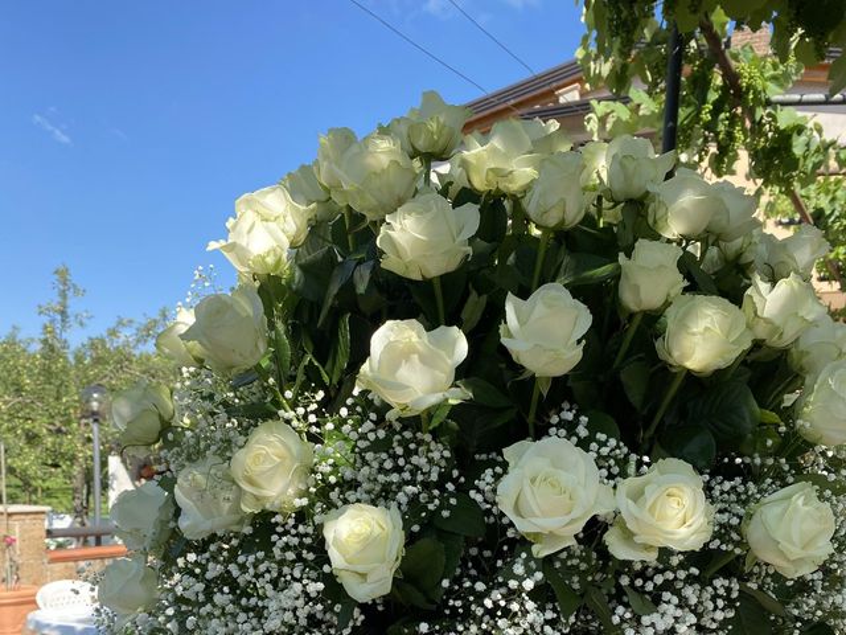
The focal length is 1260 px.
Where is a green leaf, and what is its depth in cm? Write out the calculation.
Location: (725, 410)
Opposite edges: (685, 410), (759, 412)
Size in pixels = √((759 - 685)² + (412 - 410)²) = 74 px
Real size ≈ 5.3 cm
Depth = focal length × real size / size in pixels = 1260 × 5.3 / 74 = 90.2 cm
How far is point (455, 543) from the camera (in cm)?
88.0
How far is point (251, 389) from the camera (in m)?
0.97
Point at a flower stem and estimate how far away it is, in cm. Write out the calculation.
Location: (665, 402)
Opposite edges: (645, 439), (684, 371)
Size in pixels = √((684 - 645)² + (439 - 371)²) = 78 px
Real size ≈ 5.6 cm
Depth = focal length × real size / size in pixels = 1260 × 5.6 / 78 = 90.5 cm
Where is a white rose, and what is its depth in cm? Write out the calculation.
Location: (551, 492)
Opposite edges: (532, 442), (571, 544)
Size in pixels = √((571 - 532)² + (544 - 442)²) = 109 px
Real size ≈ 7.3 cm
Depth = focal length × real size / size in pixels = 1260 × 7.3 / 109 = 84.4 cm
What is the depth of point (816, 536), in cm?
86.6
